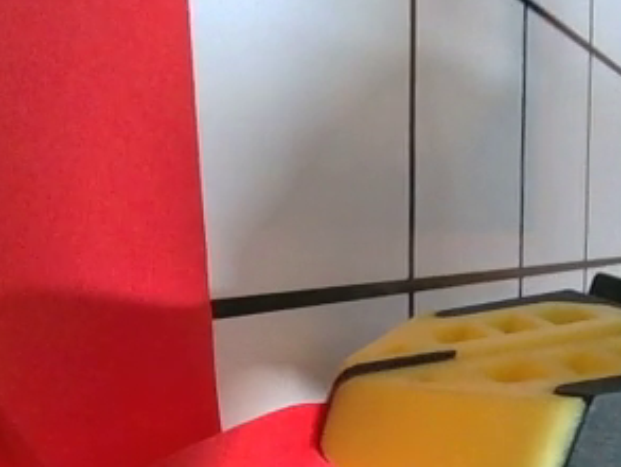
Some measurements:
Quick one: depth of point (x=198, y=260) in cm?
15.6
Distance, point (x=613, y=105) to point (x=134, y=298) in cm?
37.5
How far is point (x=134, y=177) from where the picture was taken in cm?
14.2
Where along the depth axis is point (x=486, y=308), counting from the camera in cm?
17.8
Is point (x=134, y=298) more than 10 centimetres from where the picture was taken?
Yes
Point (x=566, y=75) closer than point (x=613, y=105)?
Yes
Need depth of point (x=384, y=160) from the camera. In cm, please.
22.5
